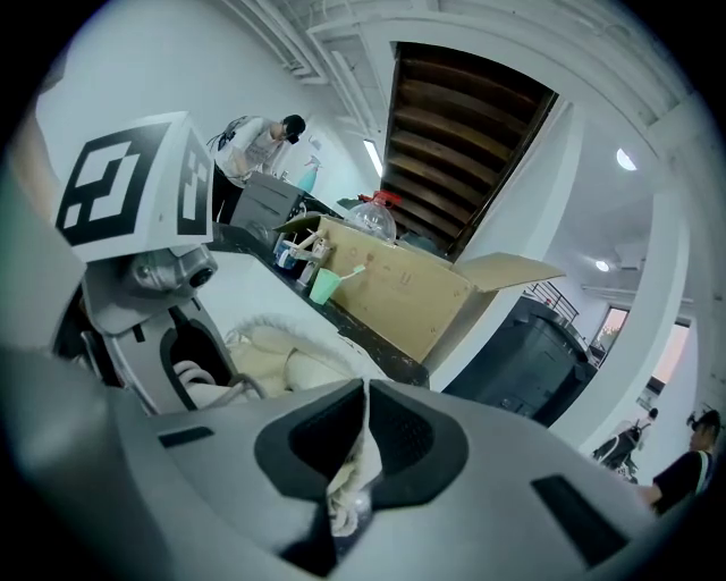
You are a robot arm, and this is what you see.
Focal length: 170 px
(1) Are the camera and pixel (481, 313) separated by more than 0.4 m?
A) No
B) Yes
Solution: B
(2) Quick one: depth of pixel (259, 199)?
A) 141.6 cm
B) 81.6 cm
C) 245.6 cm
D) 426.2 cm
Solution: B
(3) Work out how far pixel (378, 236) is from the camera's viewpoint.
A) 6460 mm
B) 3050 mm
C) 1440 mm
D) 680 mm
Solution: D
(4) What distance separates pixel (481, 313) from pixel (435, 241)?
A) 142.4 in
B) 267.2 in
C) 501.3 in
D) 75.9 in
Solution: D
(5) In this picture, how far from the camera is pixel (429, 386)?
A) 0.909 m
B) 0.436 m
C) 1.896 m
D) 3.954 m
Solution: B
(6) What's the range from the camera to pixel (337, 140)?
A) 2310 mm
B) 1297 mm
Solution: A
